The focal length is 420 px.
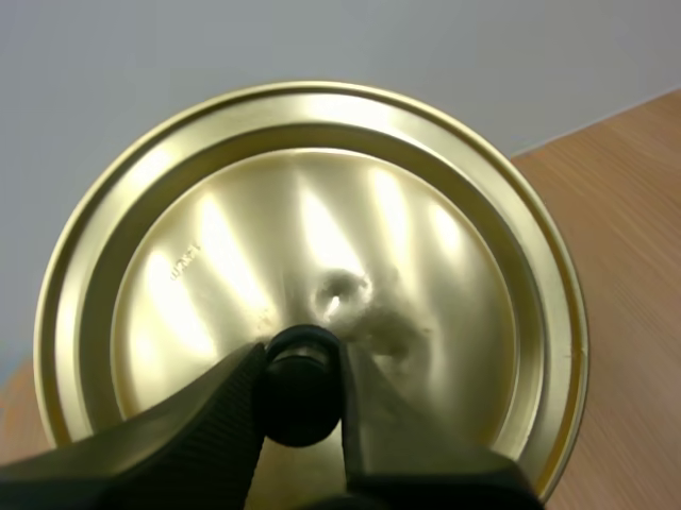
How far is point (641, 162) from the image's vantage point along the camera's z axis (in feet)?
1.273

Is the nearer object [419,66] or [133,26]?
[133,26]

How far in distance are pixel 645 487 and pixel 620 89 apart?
35.6 centimetres

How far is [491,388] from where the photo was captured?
159mm

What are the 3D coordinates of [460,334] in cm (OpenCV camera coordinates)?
(4.4, 3.1, 16.1)

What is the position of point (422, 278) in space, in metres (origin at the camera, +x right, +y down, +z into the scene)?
(0.029, 0.010, 0.162)

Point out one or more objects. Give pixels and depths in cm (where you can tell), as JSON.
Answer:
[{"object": "lid", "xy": [320, 235]}, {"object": "wooden tabletop", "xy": [628, 267], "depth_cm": 33.2}]

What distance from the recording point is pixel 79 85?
25.9 centimetres

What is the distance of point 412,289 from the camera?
0.162m

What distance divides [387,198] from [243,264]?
0.205 ft

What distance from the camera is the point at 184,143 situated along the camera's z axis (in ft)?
0.520

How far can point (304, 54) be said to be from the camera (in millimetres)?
288

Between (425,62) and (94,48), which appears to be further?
(425,62)

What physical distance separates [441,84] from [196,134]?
244 mm

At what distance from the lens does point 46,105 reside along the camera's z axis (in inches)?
10.34

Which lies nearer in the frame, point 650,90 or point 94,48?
point 94,48

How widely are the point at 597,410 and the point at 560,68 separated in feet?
0.939

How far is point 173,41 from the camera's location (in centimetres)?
25.6
